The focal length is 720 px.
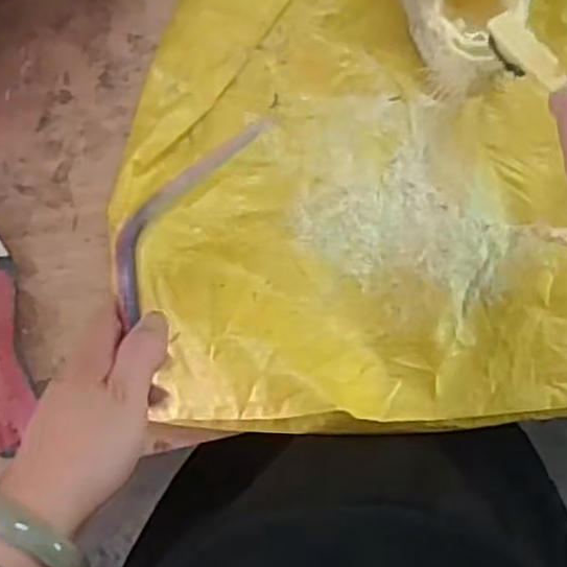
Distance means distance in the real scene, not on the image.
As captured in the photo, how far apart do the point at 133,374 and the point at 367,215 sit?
259mm

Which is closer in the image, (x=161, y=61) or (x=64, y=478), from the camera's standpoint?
(x=64, y=478)

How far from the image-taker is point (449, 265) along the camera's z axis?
56.1 centimetres

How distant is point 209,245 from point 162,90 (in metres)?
0.125

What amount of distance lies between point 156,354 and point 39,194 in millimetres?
255

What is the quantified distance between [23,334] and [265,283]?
195 millimetres

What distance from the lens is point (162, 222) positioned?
544 mm

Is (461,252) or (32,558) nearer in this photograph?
(32,558)

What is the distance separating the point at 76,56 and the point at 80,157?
0.258ft

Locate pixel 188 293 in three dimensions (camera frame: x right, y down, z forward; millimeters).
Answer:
(-69, 7, 541)

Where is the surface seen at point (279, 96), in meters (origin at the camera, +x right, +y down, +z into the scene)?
(-0.002, -0.147, 0.565)

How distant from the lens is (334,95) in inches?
22.11

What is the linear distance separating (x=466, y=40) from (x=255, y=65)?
0.162 metres

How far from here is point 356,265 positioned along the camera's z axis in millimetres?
573

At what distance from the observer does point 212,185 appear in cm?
55.5

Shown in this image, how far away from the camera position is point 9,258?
58.6 cm

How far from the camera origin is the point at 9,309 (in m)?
0.587

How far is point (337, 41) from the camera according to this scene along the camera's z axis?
1.819ft

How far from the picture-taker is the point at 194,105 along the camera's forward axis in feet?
1.852

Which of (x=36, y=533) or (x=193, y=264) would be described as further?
(x=193, y=264)

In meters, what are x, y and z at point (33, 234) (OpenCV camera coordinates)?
(-0.195, -0.039, 0.590)
